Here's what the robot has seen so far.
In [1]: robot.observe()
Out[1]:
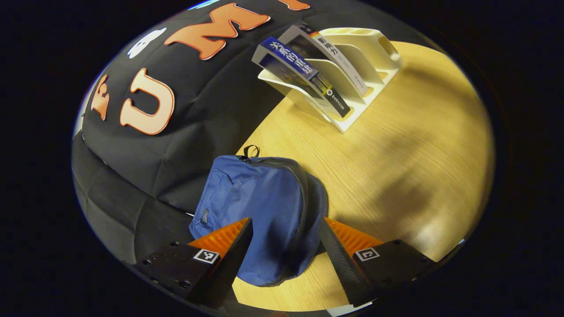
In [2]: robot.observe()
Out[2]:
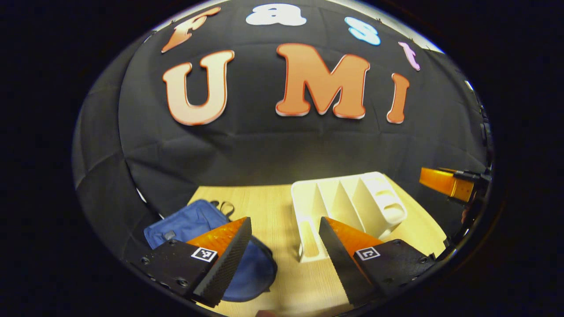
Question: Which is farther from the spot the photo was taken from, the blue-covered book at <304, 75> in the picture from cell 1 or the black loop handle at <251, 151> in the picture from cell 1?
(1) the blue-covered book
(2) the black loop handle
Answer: 2

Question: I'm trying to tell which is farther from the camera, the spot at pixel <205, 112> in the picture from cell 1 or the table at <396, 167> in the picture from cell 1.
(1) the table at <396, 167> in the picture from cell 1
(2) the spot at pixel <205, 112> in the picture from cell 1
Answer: 2

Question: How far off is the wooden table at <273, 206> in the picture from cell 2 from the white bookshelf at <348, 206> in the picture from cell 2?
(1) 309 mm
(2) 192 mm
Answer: 1

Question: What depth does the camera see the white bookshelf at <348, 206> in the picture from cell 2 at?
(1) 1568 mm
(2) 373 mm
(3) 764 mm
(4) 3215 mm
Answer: 2

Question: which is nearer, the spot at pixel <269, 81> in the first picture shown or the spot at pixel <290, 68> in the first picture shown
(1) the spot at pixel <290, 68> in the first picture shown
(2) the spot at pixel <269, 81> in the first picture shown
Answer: 1

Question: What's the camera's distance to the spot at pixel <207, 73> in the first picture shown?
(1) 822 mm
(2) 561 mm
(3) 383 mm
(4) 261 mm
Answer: 3

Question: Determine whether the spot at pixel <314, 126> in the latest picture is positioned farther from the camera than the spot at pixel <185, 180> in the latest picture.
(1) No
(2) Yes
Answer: 1

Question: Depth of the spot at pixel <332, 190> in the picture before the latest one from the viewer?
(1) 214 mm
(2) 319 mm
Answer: 1

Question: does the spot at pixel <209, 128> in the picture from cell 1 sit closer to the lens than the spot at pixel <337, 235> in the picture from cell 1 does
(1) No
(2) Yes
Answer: 1

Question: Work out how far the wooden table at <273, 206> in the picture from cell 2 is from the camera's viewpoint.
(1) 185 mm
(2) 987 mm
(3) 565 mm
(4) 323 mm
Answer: 3

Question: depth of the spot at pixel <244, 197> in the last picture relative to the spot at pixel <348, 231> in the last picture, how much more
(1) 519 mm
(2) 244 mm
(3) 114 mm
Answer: 1

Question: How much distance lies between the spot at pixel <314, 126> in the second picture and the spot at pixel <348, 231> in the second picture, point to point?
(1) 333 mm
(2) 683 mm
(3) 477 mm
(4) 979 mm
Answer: 3

